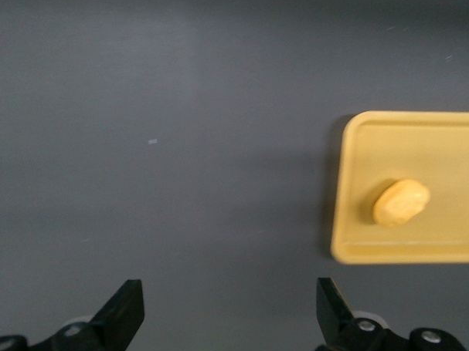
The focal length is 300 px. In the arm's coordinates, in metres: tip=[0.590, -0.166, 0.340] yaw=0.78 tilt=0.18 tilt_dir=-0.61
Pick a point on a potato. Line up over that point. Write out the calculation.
Potato: at (400, 201)
Spot straight below the gripper: (236, 168)
Error right in the picture ≈ 0.260 m
Error up in the picture ≈ -0.050 m
Picture right, in the arm's axes = (cos(yaw), sin(yaw)) = (cos(0.78), sin(0.78)) = (0.711, 0.703)
Picture up, in the arm's axes = (-sin(yaw), cos(yaw)) = (-0.703, 0.711)
Move = error right × picture right + error up × picture up = 0.260 × (0.711, 0.703) + (-0.050) × (-0.703, 0.711) = (0.220, 0.147) m
Target = tip + move = (0.590, -0.166) + (0.220, 0.147) = (0.810, -0.019) m
Distance to move = √(0.220² + 0.147²) = 0.265 m
Already lined up (within 0.02 m)? 0.265 ≥ 0.02, so no
